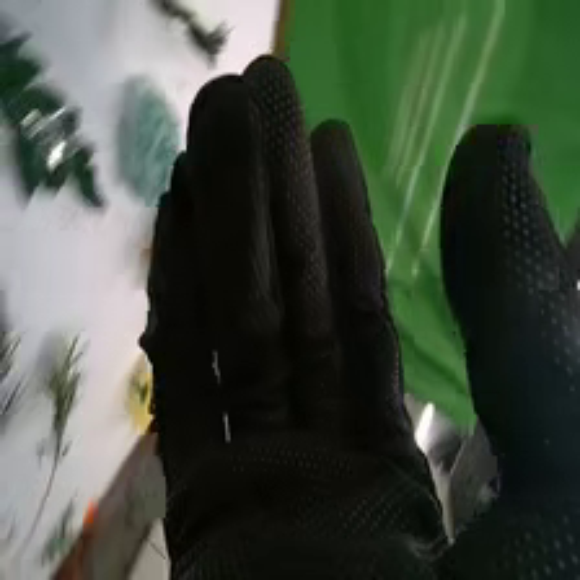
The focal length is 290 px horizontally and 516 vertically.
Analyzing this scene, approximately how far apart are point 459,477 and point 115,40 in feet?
12.115

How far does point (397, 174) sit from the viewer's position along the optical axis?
1295 millimetres

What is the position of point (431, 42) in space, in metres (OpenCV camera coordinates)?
(0.552, -0.550, 1.157)

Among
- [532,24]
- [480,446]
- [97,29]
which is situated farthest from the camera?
[480,446]

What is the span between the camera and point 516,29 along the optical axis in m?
1.094

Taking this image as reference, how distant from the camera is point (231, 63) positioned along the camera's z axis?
0.321 meters

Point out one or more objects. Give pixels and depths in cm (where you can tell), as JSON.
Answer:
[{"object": "pale teal bloom", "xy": [148, 135], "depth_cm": 20.6}, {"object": "yellow bloom", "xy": [138, 392]}, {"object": "leafy green sprig", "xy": [50, 130]}]

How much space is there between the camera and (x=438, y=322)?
1.384 metres

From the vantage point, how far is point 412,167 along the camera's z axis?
50.11 inches

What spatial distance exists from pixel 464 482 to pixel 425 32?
2812 mm

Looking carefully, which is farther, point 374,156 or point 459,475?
point 459,475

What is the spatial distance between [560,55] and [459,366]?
791mm

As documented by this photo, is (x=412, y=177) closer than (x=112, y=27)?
No

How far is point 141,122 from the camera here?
0.673ft

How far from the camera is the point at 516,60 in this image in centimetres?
111.3

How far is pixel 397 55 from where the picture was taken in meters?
1.186

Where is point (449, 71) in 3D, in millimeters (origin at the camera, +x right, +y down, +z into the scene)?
(629, -490, 1165)

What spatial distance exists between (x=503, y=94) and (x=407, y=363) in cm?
75.9
